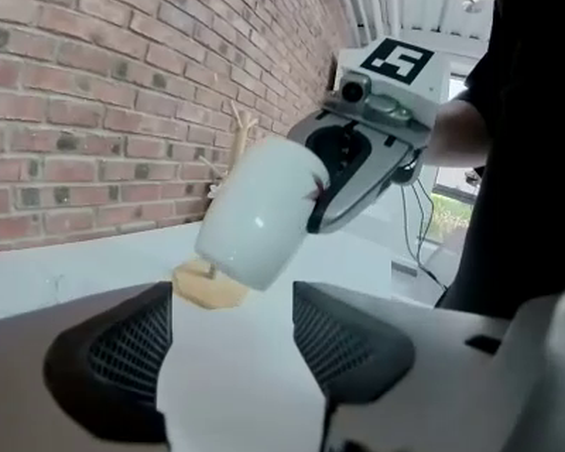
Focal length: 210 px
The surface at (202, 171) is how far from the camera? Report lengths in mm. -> About 650 mm
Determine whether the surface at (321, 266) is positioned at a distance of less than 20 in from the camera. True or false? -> False
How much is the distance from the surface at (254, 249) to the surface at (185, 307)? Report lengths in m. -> About 0.292 m
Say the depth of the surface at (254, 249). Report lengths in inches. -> About 4.6 in
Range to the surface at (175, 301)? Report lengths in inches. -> About 13.3 in
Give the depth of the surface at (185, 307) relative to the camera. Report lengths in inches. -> About 13.2 in
